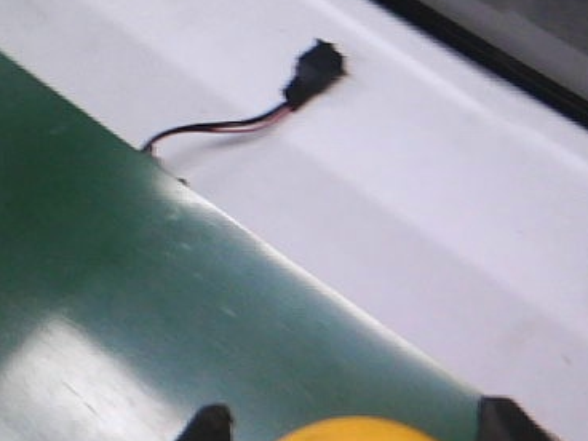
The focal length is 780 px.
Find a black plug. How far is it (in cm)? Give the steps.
Pixel: (318, 66)
Opposite edges: (285, 98), (336, 51)
Span in pixels = √((336 - 285)² + (98 - 51)²) = 69 px
True span ≈ 3.7 cm
Depth = focal length · true span / span in pixels = 780 · 3.7 / 69 = 41.8 cm
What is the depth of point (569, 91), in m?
0.42
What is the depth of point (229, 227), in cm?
31.2
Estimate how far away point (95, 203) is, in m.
0.32
